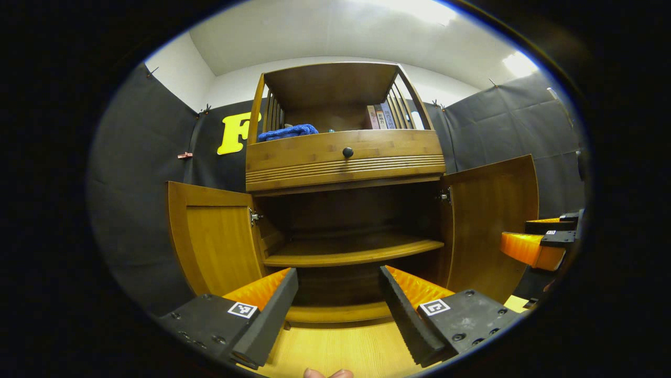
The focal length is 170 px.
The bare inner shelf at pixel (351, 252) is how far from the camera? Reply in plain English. Approximately 0.478 meters.
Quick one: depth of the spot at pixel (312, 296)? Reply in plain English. Maybe 0.612 meters.
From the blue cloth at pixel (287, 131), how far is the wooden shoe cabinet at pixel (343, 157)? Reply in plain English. Estimated: 0.211 meters.
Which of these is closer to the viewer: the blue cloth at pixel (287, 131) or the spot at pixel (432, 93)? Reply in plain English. The blue cloth at pixel (287, 131).
